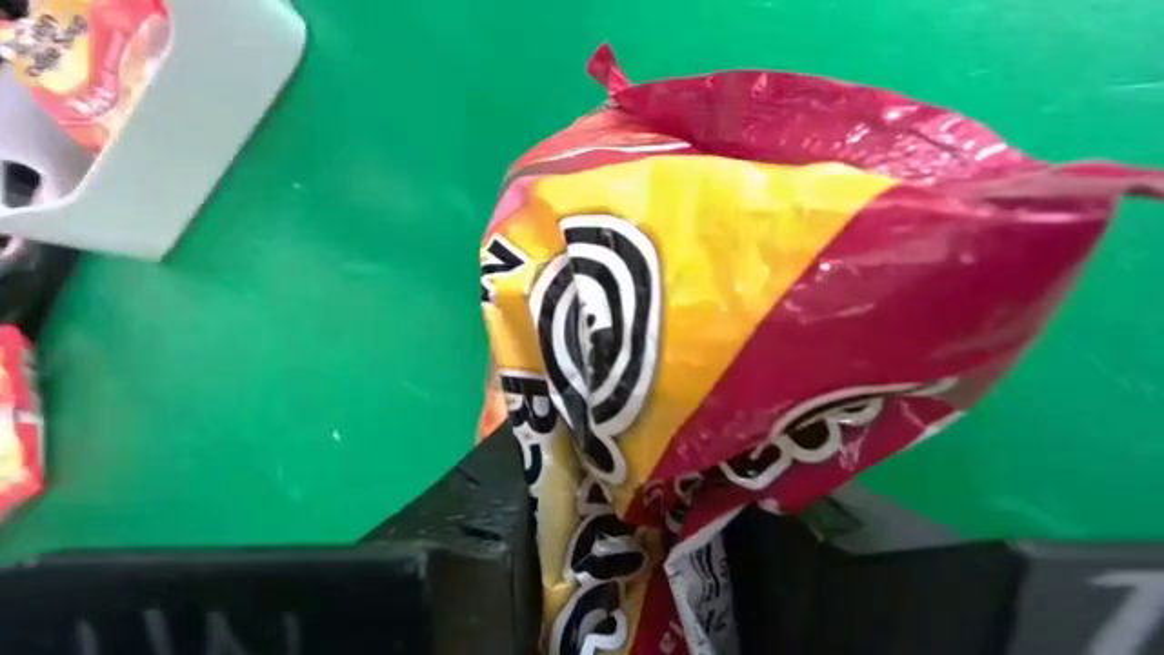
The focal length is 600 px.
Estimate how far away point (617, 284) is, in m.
0.065
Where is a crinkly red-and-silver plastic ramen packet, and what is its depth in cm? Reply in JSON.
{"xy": [782, 251], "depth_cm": 5.8}
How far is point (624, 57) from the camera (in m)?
0.212
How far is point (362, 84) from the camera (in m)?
0.308
